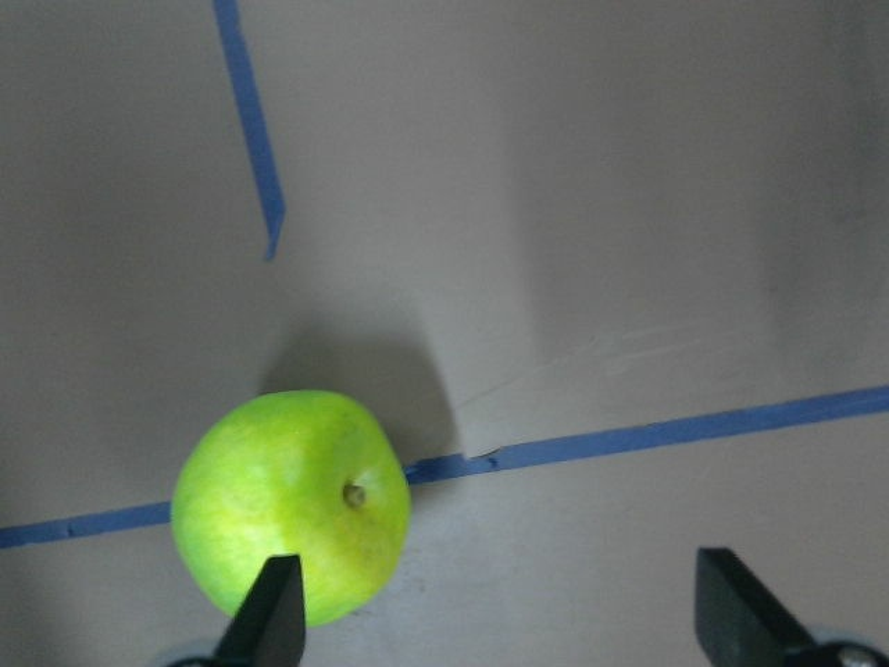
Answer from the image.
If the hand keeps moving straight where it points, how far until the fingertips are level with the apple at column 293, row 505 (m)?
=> About 0.055 metres, forward only.
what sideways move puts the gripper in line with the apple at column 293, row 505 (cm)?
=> About 6.3 centimetres to the left.
